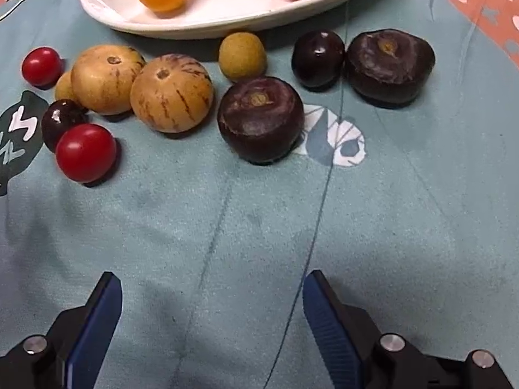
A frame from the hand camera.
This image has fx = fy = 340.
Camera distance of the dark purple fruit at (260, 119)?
14.2 cm or so.

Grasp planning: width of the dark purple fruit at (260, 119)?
Around 3.8 cm, I'd say.

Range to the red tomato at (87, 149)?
It's about 16.0 cm away.

